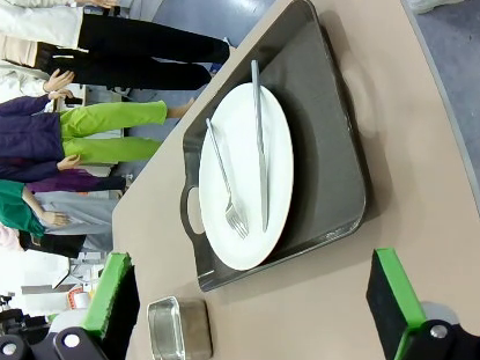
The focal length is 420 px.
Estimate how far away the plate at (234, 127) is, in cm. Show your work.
Physical size ≈ 25.8 cm
Edges: (246, 83), (246, 269)
Size in the image = 269 - 83 = 186 px
Distance = focal length × physical size / size in the image = 420 × 25.8 / 186 = 58.3 cm
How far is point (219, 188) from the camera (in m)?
0.65
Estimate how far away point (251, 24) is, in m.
2.37
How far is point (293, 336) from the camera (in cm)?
48.5
